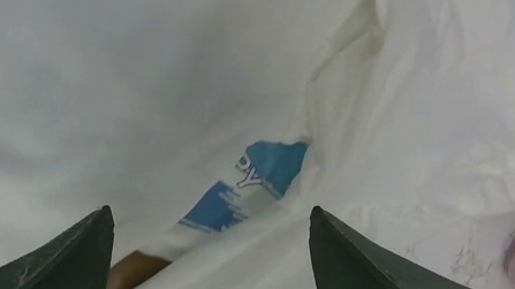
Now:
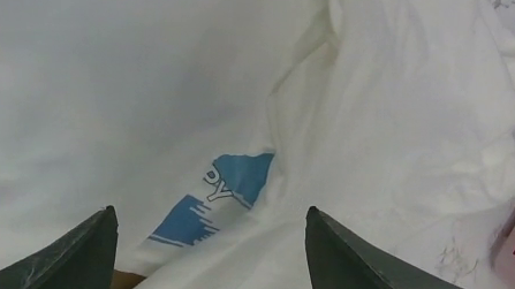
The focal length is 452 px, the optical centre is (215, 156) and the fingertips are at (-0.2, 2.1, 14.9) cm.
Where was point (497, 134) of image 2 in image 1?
out of view
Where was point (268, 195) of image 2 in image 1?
[302, 184]
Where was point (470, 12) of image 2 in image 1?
[509, 11]
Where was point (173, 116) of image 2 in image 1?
[210, 99]
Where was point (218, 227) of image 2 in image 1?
[246, 214]
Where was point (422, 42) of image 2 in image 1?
[460, 38]
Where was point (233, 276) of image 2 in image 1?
[257, 266]
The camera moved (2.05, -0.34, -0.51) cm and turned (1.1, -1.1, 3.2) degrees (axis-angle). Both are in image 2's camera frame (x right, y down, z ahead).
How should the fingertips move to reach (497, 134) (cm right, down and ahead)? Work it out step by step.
Same point in image 1: out of view, so can't triangulate
Depth by eye ~ 29.7 cm
Right of the camera ~ 18.7 cm
Down from the camera ~ -1.5 cm
From the fingertips = (right, down, depth) - fingertips = (18.7, -1.5, 29.7) - (-0.2, 2.1, 14.9) = (18.9, -3.6, 14.8) cm
Between the fingers? no
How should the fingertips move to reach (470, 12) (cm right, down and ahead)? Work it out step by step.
Same point in image 1: (509, 11)
Lens distortion: small
Without the rotation = (509, 11) rotated by (-1.1, 1.1, -3.2) degrees = (511, 2)
Parallax in x = 511 - 470 = 41 px
Pixels from centre = 511 - 215 = 296 px
Depth = (focal length * move right - pixels from centre * move ahead) / parallax = (452 * 2.05 - 296 * (-0.51)) / 41 = (926.6 - (-150.96)) / 41 = 1077.56 / 41 = 26.3 cm
Right of the camera ~ 15.0 cm
Down from the camera ~ -8.5 cm
From the fingertips = (right, down, depth) - fingertips = (15.0, -8.5, 26.3) - (-0.2, 2.1, 14.9) = (15.2, -10.6, 11.4) cm
Between the fingers? no
